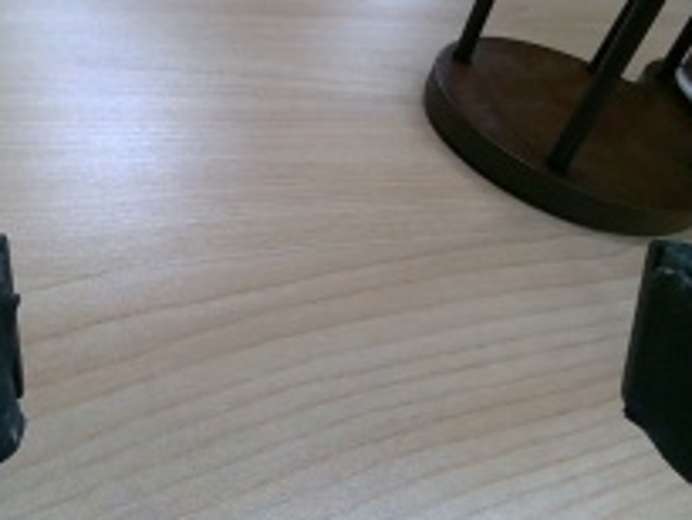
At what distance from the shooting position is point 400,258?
0.200 metres

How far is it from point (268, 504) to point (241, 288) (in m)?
0.055

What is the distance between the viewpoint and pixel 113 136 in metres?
0.198

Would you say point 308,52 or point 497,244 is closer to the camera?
point 497,244

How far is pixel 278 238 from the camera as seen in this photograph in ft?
0.622

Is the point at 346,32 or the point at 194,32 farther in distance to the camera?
the point at 346,32

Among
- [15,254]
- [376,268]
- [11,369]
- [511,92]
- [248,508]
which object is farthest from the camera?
[511,92]

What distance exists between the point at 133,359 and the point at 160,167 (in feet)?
0.222

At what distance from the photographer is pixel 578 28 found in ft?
1.270

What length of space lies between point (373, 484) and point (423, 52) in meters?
0.208

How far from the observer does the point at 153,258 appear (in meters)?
0.169

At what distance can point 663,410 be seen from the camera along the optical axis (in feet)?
0.313

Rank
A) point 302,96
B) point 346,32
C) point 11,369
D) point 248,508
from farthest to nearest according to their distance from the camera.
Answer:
point 346,32, point 302,96, point 248,508, point 11,369

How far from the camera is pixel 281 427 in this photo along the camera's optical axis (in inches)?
5.75

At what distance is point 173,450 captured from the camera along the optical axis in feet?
0.439

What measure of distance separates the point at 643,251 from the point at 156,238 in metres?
0.153

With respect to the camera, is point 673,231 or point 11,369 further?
point 673,231

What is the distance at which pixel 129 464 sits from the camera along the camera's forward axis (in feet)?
0.423

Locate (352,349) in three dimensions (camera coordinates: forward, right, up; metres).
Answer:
(0.168, 0.001, -0.020)

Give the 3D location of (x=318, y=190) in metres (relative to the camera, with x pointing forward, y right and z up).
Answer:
(0.210, -0.008, 0.020)

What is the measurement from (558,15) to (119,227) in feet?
0.977

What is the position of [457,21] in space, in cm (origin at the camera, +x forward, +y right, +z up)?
(34.3, 4.9, 10.8)

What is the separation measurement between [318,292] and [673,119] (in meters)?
0.183
